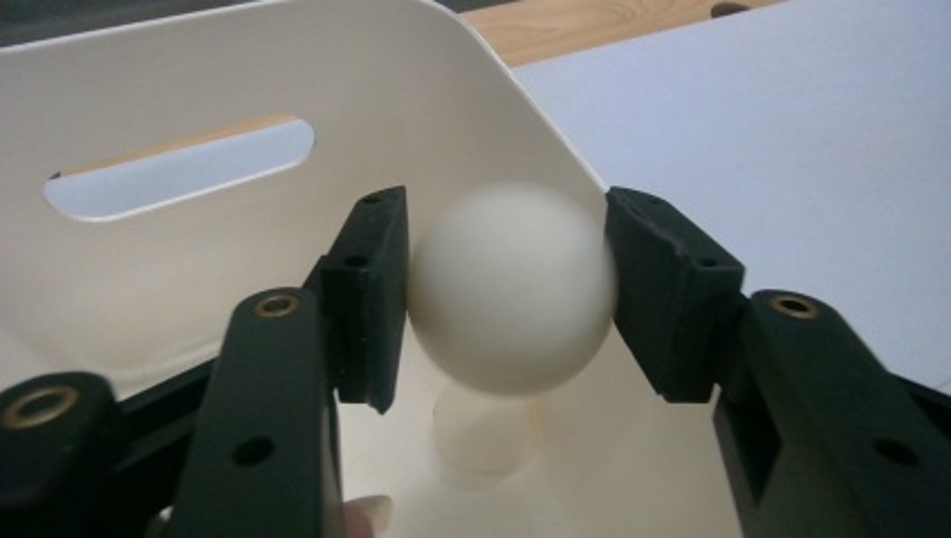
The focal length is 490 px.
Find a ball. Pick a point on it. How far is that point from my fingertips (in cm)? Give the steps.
Where the fingertips would meet: at (496, 247), depth ≈ 10.8 cm
Ball: at (512, 290), depth ≈ 9.4 cm
Forward = object depth - fingertip depth = 9.4 - 10.8 = -1.4 cm
Right of the fingertips ≈ 0.2 cm
Down from the fingertips ≈ 0.9 cm
Straight-line distance = √(forward² + right² + down²) = √((-1.4)² + 0.2² + 0.9²) = 1.7 cm
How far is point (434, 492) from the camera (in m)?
0.212
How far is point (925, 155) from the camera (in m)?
0.343
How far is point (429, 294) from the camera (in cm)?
9.9
